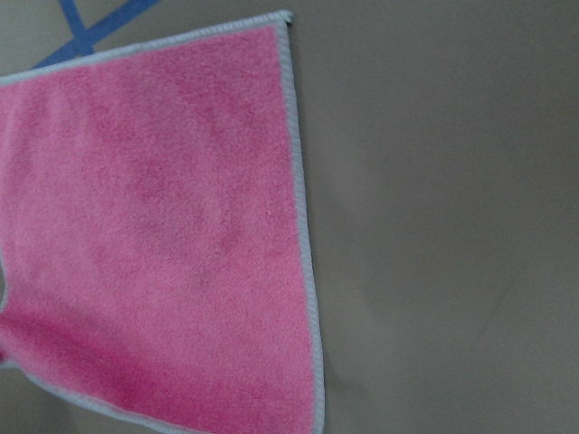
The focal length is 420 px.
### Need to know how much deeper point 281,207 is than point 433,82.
Close to 3.5 centimeters.

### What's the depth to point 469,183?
Its depth is about 20.2 centimeters.

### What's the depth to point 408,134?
20.6 centimeters or so.

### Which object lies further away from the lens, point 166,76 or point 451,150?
It's point 166,76.

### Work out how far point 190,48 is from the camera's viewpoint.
Roughly 23.0 centimeters from the viewpoint.

